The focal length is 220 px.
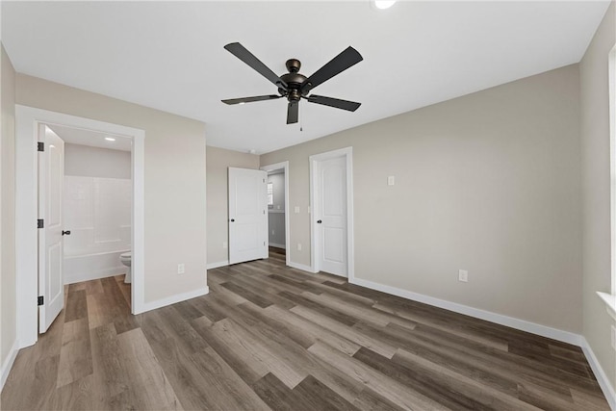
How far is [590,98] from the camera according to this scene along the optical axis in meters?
1.67

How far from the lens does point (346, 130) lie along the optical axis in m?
3.52

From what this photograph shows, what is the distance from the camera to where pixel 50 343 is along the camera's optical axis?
1.95 m

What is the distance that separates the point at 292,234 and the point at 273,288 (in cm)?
137

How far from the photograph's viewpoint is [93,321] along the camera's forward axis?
2348 millimetres

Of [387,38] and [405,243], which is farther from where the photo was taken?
[405,243]

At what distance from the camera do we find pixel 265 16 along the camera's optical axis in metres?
1.38

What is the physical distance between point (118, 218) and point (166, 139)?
2504 millimetres

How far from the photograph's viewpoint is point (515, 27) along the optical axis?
4.88 feet

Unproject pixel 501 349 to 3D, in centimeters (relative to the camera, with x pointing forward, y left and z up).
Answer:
(185, -160, -119)

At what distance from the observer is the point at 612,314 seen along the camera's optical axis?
1.25 meters

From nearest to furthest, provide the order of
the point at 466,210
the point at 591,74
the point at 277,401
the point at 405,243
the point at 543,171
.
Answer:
the point at 277,401 < the point at 591,74 < the point at 543,171 < the point at 466,210 < the point at 405,243

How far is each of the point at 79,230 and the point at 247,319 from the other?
3.62m

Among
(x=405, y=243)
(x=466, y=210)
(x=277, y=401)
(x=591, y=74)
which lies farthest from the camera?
(x=405, y=243)

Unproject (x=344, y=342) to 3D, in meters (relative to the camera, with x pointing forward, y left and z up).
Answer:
(1.98, -0.32, -1.21)

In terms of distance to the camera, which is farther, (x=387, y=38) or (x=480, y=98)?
(x=480, y=98)

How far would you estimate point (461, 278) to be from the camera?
8.06 feet

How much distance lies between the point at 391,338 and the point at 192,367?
1.66 meters

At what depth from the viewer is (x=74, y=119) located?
218 centimetres

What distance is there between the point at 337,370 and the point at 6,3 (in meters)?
3.09

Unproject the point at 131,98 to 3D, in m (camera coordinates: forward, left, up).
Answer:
(2.42, 1.91, 1.16)

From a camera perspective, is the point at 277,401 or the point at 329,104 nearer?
the point at 277,401

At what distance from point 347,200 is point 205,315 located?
2416 mm
